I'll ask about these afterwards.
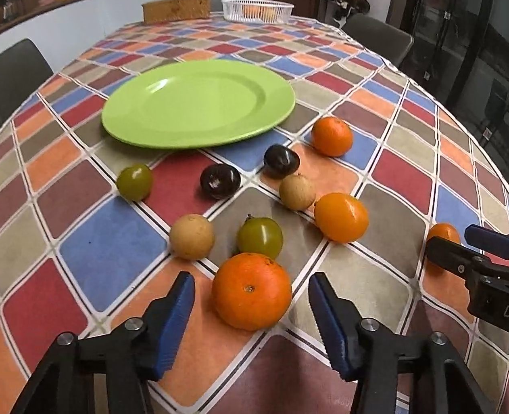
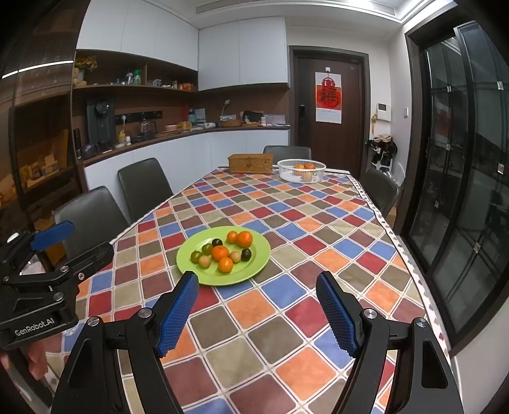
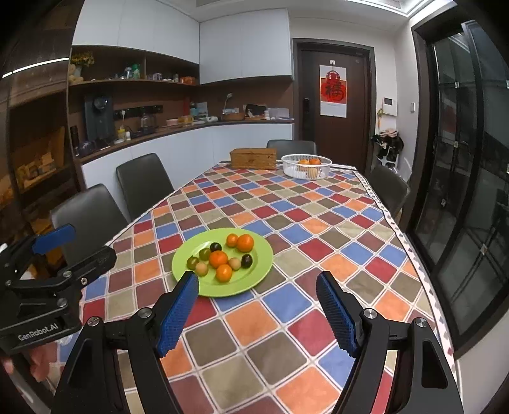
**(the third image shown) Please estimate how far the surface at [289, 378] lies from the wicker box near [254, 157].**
1004 mm.

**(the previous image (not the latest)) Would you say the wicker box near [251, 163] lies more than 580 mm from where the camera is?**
Yes.

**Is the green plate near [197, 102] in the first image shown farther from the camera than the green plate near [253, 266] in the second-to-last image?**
No.

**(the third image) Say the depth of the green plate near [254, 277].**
363 mm.

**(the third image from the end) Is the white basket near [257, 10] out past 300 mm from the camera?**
Yes.

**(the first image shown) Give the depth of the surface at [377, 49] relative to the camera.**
580 mm.

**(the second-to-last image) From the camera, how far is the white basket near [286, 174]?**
962 mm.

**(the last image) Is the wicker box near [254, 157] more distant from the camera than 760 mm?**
Yes.

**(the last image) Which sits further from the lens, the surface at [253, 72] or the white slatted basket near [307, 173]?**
The surface at [253, 72].

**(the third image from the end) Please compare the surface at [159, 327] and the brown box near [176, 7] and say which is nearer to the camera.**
The surface at [159, 327].

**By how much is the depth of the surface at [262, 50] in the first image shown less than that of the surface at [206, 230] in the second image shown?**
93 mm.

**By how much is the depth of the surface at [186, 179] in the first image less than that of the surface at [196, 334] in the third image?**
76 mm.

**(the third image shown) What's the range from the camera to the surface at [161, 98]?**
1628 mm.

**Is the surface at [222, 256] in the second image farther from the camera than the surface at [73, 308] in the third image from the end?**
Yes.

